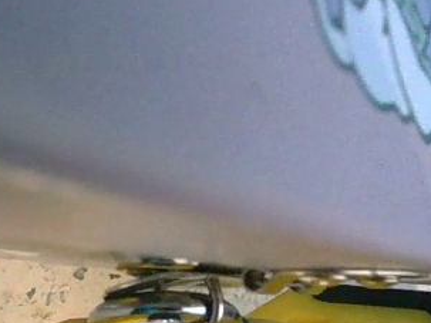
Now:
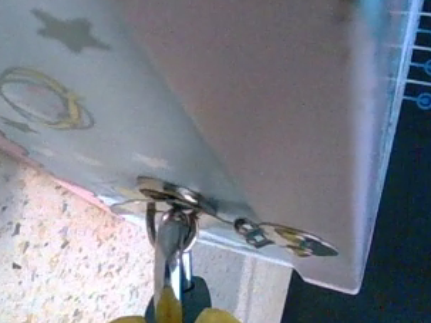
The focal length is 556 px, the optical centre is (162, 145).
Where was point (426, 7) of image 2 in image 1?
out of view
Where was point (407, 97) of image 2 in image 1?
out of view
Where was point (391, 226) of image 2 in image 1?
out of view
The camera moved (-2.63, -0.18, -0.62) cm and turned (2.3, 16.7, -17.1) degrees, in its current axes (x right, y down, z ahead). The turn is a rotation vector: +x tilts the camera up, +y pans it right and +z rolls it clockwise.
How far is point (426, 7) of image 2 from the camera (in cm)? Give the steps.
Match in image 1: out of view, so can't triangulate
Estimated depth ≈ 59.7 cm
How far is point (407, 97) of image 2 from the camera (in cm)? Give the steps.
Match in image 1: out of view, so can't triangulate
Estimated depth ≈ 60.2 cm
